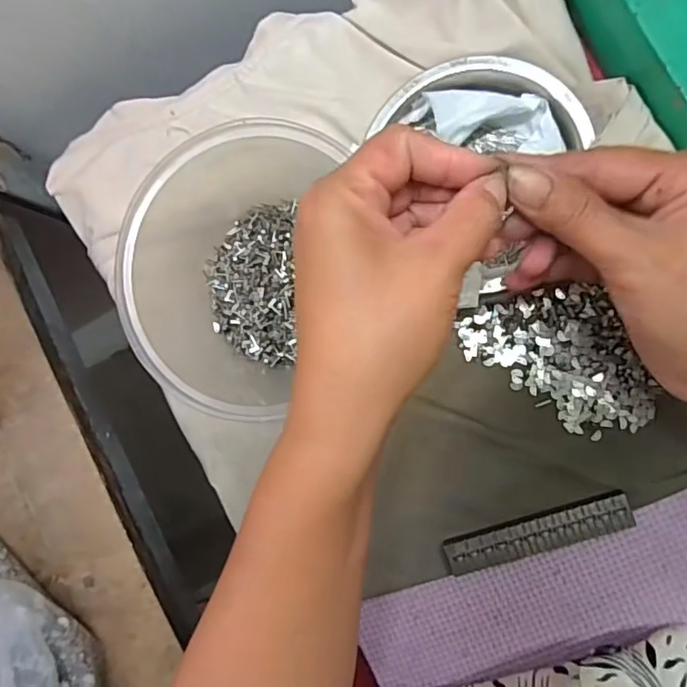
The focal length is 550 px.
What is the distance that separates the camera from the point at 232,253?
0.33 meters

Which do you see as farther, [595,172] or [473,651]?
[473,651]

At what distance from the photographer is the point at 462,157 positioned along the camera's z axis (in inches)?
8.11

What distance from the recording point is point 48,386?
0.33 metres

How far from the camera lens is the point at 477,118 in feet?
0.96

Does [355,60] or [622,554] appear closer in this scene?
[622,554]

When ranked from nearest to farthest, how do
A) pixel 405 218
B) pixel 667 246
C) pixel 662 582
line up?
pixel 667 246, pixel 405 218, pixel 662 582

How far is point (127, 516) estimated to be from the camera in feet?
1.09

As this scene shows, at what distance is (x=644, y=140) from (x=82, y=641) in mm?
404

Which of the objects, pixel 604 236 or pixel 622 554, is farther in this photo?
pixel 622 554

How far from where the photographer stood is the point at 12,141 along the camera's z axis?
1.307ft

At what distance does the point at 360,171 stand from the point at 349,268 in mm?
35

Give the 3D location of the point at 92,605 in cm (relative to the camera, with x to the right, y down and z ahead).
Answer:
(-14.8, 15.5, 32.8)

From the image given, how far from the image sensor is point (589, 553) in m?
0.30

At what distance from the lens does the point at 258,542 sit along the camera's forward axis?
0.21 metres

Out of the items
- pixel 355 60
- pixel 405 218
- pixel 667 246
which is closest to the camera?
pixel 667 246

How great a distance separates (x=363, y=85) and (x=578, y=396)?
0.22 m

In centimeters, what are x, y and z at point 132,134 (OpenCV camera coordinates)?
(-13.6, -13.4, 35.7)

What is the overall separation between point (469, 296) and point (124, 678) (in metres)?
0.29

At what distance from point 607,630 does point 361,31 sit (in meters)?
0.37

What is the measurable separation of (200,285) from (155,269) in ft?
0.09

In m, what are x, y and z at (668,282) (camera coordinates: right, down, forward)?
(0.113, -0.021, 0.192)

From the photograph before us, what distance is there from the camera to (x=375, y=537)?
1.044 ft
